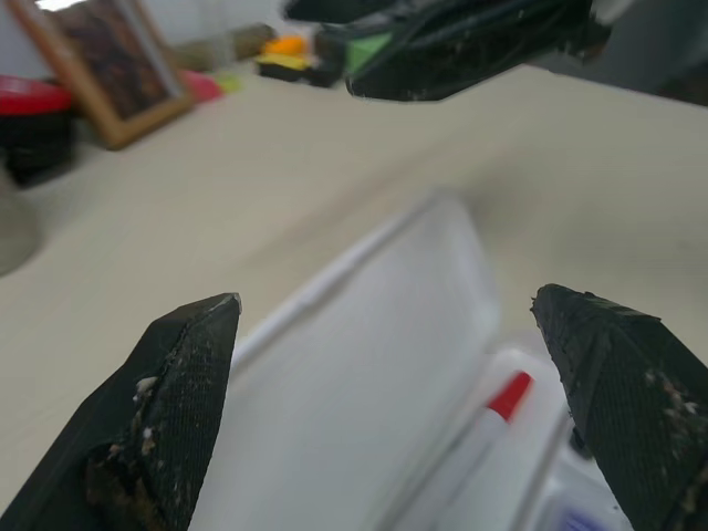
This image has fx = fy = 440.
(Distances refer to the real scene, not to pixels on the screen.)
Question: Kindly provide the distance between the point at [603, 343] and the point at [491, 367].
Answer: My estimate is 16.5cm.

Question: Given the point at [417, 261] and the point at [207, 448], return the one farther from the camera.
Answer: The point at [417, 261] is further.

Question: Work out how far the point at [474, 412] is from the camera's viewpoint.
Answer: Roughly 21.2cm.

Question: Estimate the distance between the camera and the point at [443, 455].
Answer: Close to 19.5cm.

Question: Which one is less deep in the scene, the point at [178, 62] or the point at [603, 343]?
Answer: Going with the point at [603, 343].

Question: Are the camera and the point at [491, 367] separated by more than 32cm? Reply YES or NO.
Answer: NO

